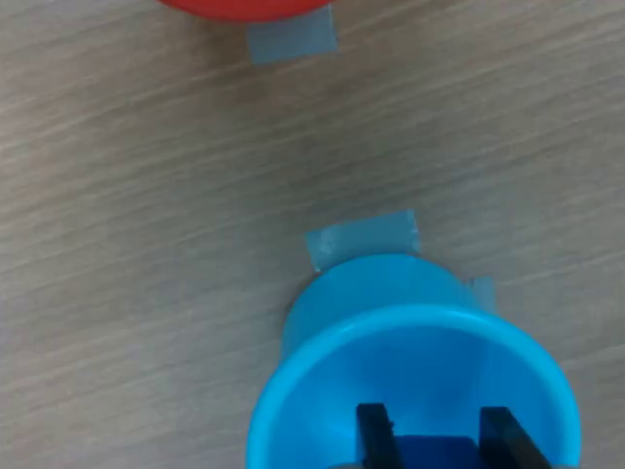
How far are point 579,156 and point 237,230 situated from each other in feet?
0.439

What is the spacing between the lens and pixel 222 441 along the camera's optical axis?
0.263 metres

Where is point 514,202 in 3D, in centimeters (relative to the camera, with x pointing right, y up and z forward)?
(7.8, 1.3, 23.5)

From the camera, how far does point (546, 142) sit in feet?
0.749

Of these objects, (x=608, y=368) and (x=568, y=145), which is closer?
(x=568, y=145)

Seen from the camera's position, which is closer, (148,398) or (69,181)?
(69,181)

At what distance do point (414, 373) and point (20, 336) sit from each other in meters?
0.162

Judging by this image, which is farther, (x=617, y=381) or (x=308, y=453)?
(x=617, y=381)

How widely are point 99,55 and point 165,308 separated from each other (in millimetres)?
99

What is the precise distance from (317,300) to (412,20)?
105 millimetres

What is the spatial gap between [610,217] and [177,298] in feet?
0.572

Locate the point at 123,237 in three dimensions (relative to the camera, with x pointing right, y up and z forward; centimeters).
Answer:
(-7.4, -0.1, 23.6)

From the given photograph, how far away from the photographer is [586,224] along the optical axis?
238 millimetres

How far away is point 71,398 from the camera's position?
25.5cm

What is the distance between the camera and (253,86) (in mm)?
220

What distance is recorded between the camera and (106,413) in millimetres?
258

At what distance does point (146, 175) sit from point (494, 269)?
0.142 meters

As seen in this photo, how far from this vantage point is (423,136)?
0.227 meters

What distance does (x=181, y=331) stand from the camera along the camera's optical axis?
0.814ft

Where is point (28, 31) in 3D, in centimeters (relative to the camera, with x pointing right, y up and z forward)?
(-10.0, 7.1, 21.4)

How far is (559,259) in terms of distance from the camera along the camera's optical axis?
0.793 ft
